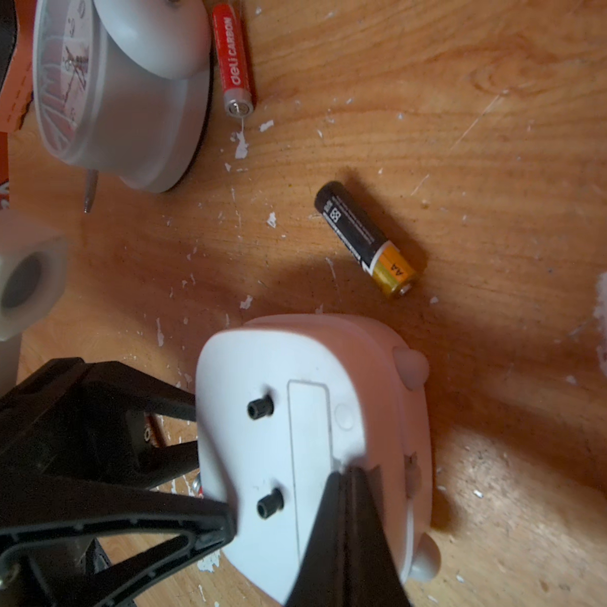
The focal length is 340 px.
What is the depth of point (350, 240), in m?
0.12
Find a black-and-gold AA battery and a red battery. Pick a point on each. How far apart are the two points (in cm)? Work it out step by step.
Black-and-gold AA battery: at (380, 258), depth ≈ 11.6 cm
Red battery: at (228, 32), depth ≈ 16.3 cm
Difference across the image ≈ 12.6 cm
Depth difference = 16.3 - 11.6 = 4.7 cm
Total distance = sqrt(difference across the image^2 + depth difference^2) = sqrt(12.6^2 + 4.7^2) = 13.4 cm
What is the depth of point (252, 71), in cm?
17.1
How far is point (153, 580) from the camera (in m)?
0.12
